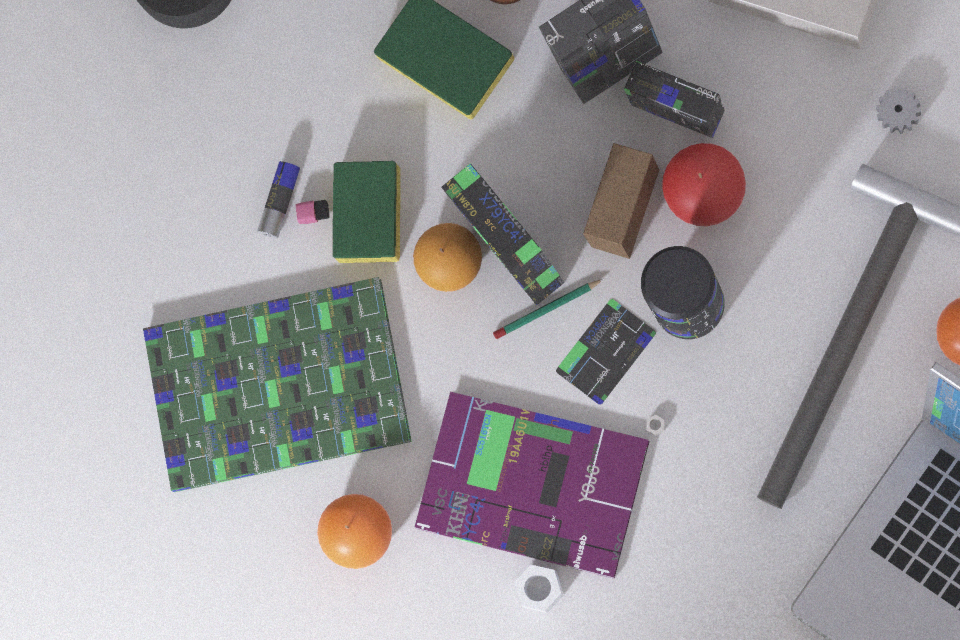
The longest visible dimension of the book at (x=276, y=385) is 0.8 feet.
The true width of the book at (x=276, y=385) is 0.5 feet.
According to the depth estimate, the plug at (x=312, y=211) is 10.2 feet from the camera.
